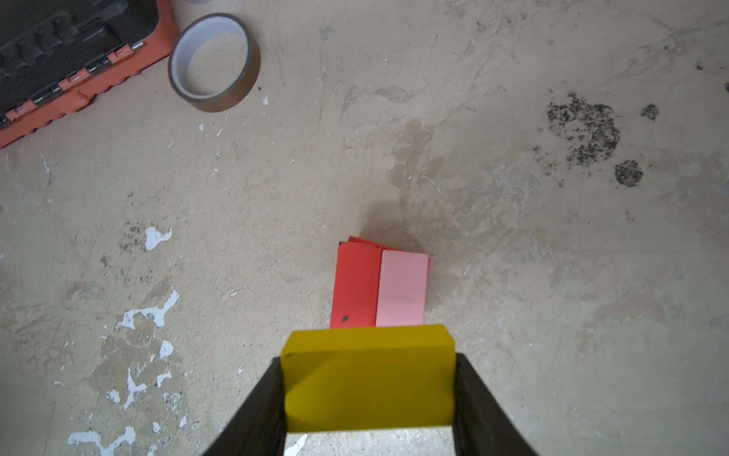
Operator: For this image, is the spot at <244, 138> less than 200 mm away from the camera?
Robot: No
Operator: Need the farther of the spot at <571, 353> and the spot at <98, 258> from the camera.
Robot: The spot at <98, 258>
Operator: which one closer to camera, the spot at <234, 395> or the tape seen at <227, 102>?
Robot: The spot at <234, 395>
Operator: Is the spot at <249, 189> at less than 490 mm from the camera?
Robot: Yes
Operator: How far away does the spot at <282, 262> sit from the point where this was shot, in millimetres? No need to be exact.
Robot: 224 mm
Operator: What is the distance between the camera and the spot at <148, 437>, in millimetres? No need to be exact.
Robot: 222 mm
